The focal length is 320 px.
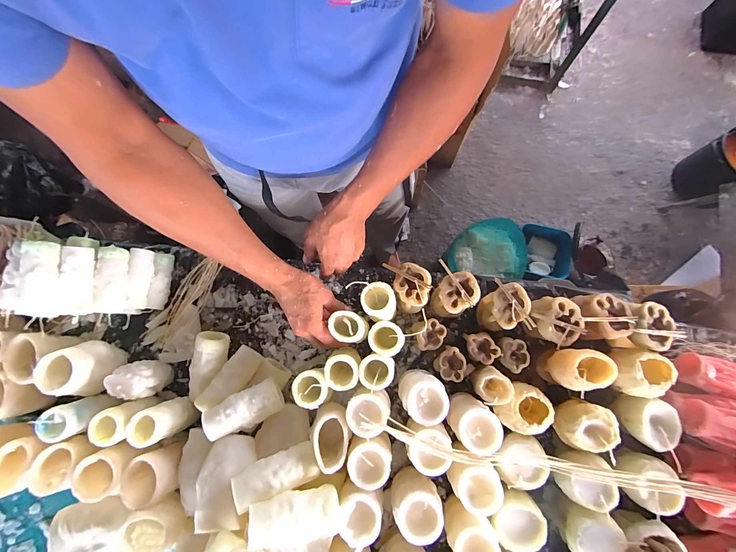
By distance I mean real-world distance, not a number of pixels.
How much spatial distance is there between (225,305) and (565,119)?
1.515 metres

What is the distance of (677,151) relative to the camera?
1.242 m

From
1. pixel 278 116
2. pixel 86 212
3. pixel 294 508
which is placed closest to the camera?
pixel 278 116

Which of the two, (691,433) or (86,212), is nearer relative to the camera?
(691,433)

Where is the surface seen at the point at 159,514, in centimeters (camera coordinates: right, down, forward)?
(-29.5, 33.6, 44.5)

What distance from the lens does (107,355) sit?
1.728ft

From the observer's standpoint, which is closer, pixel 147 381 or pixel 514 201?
pixel 147 381

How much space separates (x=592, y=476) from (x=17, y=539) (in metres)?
0.895

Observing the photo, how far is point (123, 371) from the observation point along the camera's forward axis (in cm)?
48.7

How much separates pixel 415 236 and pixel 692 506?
1009mm

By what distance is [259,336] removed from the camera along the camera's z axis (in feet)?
1.872

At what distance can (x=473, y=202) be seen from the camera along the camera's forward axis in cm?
130.0

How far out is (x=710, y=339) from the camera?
550 millimetres

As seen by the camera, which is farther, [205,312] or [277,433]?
[205,312]

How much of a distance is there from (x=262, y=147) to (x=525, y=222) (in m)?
1.230

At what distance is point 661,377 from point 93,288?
87.5cm

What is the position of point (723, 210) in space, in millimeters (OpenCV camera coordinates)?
(1253, -231, 1112)

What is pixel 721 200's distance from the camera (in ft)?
3.624

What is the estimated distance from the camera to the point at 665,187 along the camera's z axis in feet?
4.182

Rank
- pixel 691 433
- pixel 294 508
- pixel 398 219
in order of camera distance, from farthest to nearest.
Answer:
pixel 398 219, pixel 691 433, pixel 294 508

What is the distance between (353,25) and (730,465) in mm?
744

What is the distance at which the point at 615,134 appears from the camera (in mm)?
1284

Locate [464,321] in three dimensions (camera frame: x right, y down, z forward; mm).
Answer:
(175, 81, 569)
